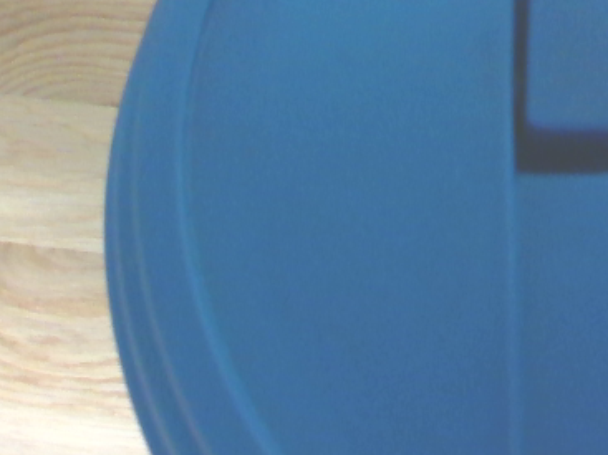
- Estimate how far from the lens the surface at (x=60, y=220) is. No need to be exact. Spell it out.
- Thirty-three centimetres.
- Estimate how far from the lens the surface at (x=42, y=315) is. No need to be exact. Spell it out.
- Thirty-two centimetres.
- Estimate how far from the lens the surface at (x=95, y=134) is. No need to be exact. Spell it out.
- Thirty-four centimetres.
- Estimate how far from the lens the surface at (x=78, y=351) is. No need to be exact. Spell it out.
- Thirty-two centimetres.
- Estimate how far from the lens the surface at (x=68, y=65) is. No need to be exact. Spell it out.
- Thirty-four centimetres.
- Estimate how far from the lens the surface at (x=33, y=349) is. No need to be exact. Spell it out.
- Thirty-two centimetres.
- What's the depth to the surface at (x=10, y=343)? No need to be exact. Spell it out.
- Thirty-two centimetres.
